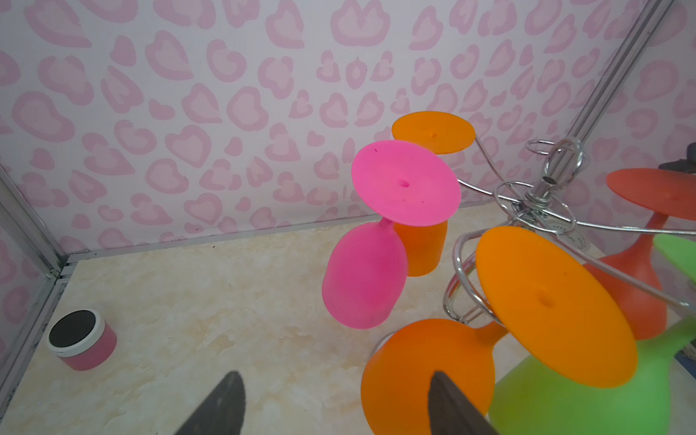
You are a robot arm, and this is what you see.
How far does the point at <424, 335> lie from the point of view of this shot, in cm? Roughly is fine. 20 centimeters
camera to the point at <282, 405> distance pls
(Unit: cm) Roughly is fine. 38 centimeters
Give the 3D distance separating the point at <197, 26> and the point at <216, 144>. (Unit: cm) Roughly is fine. 17 centimeters
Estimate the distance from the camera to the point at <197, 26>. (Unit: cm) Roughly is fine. 41 centimeters
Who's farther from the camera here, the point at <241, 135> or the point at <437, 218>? the point at <241, 135>
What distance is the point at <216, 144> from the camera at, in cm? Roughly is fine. 51 centimeters
